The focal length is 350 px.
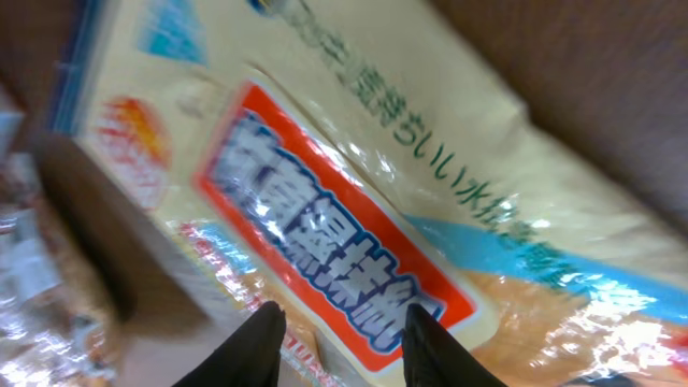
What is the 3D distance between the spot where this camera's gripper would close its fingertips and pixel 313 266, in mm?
18

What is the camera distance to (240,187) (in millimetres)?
107

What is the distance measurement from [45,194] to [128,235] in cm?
7.1

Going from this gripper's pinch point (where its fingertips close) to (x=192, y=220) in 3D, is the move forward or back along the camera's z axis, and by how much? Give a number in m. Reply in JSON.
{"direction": "forward", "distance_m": 0.024}

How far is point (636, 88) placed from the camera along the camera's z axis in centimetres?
8.7

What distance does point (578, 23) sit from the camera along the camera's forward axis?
87 mm

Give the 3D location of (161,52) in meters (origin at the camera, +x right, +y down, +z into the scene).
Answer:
(-0.055, -0.043, 0.107)

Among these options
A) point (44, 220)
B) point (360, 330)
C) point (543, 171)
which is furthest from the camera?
point (44, 220)

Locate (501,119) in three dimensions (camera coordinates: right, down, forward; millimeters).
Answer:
(35, -16, 75)

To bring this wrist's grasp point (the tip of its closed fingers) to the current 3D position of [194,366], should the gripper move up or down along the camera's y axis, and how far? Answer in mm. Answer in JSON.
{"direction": "down", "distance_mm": 77}

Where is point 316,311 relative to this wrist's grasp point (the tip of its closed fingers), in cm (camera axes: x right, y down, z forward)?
(-0.7, 0.2, 1.4)

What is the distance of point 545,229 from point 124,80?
13.4cm

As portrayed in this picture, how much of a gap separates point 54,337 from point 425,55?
0.263 meters

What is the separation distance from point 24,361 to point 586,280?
14.18 inches

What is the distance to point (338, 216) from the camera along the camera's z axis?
0.095 metres

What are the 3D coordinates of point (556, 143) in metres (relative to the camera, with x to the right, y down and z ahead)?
(0.061, -0.014, 0.099)

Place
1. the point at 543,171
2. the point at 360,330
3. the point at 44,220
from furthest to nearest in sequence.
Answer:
1. the point at 44,220
2. the point at 360,330
3. the point at 543,171

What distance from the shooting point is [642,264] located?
0.079m

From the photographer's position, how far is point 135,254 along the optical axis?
203mm

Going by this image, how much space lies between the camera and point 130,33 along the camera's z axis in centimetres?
11.1

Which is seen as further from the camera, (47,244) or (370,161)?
(47,244)

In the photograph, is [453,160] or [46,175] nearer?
[453,160]

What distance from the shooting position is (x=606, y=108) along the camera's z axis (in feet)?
0.299

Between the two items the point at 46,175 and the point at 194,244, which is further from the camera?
the point at 46,175

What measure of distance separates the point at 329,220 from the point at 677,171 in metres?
0.092

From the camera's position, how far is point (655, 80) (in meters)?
0.085

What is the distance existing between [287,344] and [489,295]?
69mm
